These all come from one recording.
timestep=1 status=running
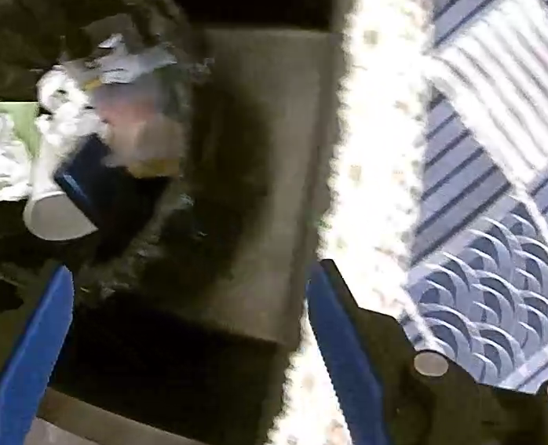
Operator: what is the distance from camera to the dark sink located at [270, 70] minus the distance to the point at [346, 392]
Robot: Close to 31.2 cm.
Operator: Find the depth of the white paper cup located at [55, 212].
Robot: I'd estimate 35.7 cm.
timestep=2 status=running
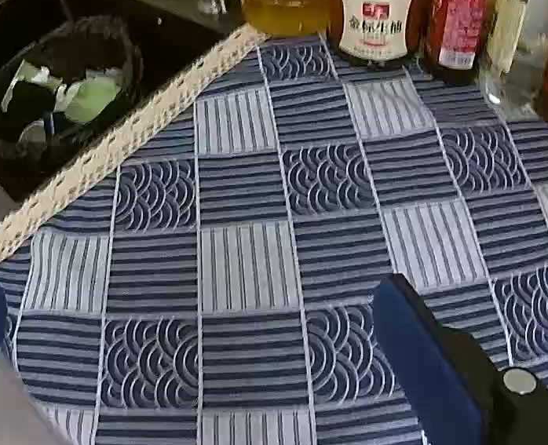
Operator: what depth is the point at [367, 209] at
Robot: Somewhere near 38.9 cm.
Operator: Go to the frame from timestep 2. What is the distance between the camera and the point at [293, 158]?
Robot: I'd say 42.1 cm.
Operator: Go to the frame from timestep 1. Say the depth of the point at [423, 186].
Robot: Around 21.1 cm.
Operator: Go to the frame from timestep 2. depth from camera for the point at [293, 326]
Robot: It's 34.1 cm away.
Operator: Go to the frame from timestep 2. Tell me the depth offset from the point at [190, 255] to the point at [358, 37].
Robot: The gap is 6.7 cm.
